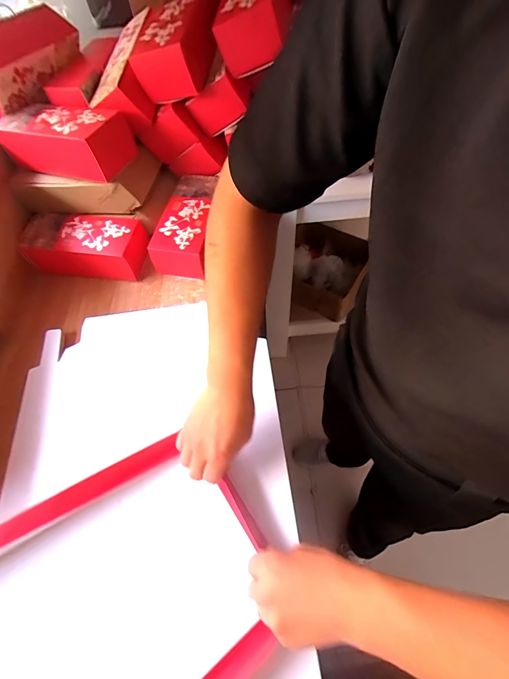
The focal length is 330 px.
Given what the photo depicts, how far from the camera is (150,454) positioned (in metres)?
0.407

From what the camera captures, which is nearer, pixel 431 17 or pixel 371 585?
pixel 431 17

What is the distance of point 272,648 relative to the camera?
31.5 cm

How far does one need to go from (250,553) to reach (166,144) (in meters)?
0.638

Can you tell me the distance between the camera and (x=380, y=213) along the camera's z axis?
0.770 feet

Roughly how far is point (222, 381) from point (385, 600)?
0.231m

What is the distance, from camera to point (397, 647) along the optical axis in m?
0.240

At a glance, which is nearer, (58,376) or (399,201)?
(399,201)

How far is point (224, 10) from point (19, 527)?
714 mm

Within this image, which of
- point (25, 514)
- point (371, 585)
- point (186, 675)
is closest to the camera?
point (371, 585)

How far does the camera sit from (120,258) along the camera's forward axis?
0.538 m

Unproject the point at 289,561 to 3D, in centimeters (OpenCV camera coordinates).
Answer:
(3.2, 20.4, 30.1)

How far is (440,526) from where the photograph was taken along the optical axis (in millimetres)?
537

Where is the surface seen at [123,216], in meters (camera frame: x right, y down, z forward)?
(-0.229, -0.214, 0.573)

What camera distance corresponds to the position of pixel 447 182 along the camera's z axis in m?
0.191

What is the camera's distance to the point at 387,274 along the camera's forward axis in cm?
25.7

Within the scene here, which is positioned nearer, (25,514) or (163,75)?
(25,514)

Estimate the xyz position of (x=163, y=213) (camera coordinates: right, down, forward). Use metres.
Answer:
(-0.161, -0.222, 0.576)

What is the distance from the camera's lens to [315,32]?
0.197 meters

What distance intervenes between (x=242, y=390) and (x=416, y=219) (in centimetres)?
23.0

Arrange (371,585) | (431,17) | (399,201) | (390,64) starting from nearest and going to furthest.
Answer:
(431,17), (390,64), (399,201), (371,585)

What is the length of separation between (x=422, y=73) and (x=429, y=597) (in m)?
0.339

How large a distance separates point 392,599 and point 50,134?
678 mm
